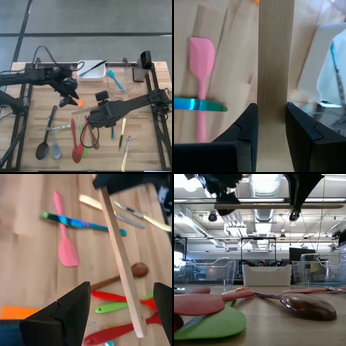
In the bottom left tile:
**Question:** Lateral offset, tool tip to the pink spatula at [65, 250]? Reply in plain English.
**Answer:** 0.106 m left or so.

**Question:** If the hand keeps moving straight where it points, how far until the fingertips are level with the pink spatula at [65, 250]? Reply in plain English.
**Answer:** 0.232 m ahead.

